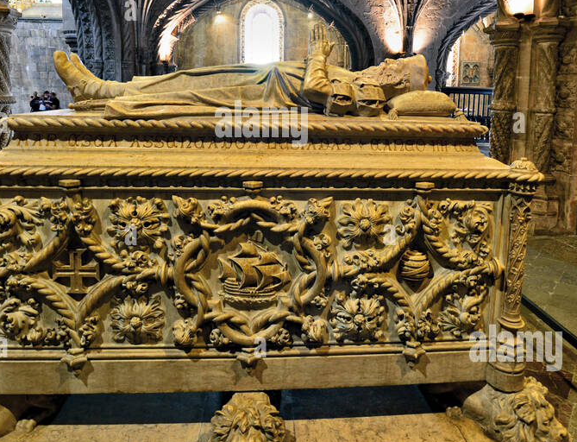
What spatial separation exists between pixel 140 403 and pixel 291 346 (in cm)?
91

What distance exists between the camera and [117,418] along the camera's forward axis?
2308 millimetres

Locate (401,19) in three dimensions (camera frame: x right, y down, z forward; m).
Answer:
(3.26, -5.91, 12.87)

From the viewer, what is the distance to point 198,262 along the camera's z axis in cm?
197

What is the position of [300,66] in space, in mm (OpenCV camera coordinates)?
(63, -881, 2488)

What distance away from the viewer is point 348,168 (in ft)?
6.36

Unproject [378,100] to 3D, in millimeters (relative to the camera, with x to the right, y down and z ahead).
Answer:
(460, -637, 2345)

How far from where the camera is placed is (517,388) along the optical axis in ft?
7.07

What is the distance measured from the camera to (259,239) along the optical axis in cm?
202

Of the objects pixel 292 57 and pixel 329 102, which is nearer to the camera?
pixel 329 102

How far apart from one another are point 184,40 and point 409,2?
432 inches

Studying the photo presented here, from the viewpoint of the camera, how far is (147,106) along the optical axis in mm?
2176

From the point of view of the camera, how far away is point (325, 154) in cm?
206

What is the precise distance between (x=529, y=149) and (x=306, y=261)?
456cm

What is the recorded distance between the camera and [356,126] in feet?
6.84

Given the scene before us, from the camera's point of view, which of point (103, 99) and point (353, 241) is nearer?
point (353, 241)

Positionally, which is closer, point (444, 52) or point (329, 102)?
point (329, 102)

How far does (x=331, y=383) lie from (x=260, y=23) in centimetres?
2080

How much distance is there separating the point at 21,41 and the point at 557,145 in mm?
17424

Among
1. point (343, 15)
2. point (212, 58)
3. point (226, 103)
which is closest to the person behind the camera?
point (226, 103)

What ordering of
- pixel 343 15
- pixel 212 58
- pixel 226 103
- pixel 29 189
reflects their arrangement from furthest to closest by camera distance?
pixel 212 58 → pixel 343 15 → pixel 226 103 → pixel 29 189

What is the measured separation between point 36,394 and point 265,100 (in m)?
1.79

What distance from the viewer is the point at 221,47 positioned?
19.9 metres
